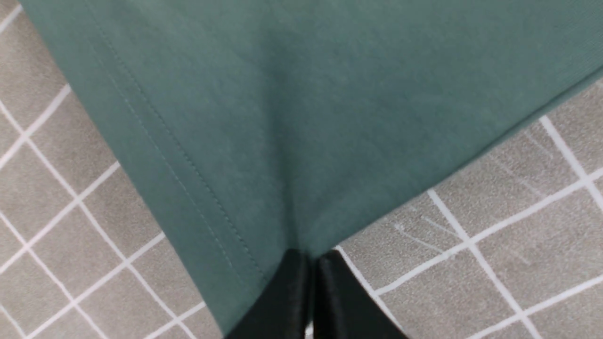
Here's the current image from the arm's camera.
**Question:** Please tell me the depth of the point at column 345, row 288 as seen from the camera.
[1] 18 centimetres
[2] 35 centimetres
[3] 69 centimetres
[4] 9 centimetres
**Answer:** 4

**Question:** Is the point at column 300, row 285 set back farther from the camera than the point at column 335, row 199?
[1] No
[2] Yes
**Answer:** 1

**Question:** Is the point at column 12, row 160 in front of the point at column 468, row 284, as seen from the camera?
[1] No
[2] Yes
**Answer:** 1

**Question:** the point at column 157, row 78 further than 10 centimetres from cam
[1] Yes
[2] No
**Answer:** 1

